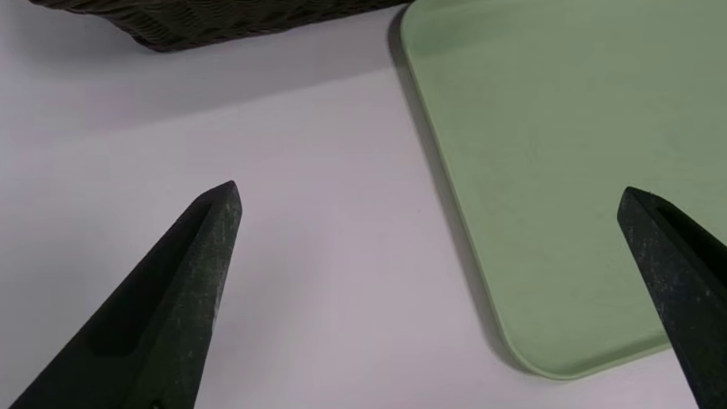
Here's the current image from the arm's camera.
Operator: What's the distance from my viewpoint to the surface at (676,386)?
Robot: 28.4cm
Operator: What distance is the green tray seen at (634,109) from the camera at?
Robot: 34.2cm
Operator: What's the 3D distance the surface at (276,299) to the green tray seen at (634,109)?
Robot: 26.9cm
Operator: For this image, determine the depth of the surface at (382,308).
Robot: 30.0cm
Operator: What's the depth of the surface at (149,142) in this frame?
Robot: 33.4cm
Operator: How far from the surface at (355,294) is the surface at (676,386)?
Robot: 19.5cm
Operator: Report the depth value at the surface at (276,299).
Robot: 30.1cm
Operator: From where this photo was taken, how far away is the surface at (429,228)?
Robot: 31.6cm
